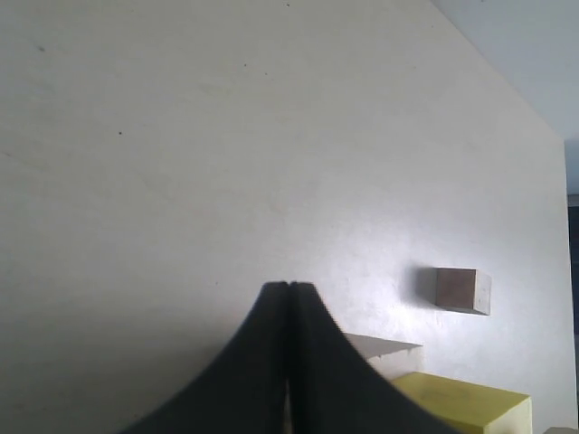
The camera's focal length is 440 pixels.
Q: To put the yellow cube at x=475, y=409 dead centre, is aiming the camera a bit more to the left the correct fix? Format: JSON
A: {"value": "no"}
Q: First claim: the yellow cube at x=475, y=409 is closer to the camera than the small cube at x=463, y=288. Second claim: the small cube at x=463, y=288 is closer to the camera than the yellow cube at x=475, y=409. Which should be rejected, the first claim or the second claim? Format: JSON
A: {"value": "the second claim"}
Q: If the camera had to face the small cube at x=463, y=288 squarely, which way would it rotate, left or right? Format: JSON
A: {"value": "right"}
